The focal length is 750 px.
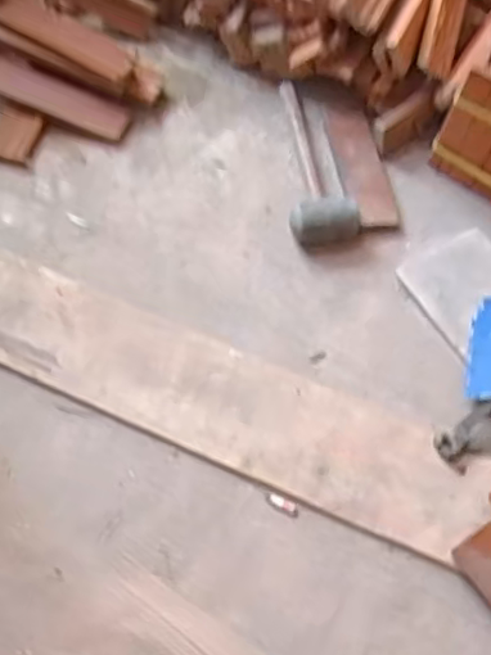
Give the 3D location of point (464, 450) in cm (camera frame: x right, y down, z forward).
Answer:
(26.3, 14.5, 94.6)

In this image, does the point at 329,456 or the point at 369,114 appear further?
the point at 369,114

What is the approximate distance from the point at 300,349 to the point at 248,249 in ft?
0.58

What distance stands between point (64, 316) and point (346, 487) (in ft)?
1.39

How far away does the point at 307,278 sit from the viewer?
106.6cm

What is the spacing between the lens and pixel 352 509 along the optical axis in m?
0.92

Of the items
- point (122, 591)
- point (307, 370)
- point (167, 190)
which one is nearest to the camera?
point (122, 591)

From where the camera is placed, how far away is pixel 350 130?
3.857 ft

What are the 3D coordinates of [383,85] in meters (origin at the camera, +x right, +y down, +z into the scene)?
(0.208, -0.368, 1.127)

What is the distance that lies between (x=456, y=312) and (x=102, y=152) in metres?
0.57

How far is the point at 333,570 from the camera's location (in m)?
0.89

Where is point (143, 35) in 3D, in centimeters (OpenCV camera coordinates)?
(-17.7, -50.6, 125.6)

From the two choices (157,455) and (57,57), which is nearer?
(157,455)

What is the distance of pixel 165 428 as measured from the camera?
3.101 ft

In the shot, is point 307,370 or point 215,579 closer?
point 215,579

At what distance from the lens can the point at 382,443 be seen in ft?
3.11

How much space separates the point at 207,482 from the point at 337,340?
0.26 metres

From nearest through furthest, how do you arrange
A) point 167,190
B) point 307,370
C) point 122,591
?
point 122,591 < point 307,370 < point 167,190

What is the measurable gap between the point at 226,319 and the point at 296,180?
0.833 feet

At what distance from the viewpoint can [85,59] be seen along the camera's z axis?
1.13 meters

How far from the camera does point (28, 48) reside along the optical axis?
3.714 ft

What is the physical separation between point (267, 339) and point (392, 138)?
0.37 metres

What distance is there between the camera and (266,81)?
1.21 meters
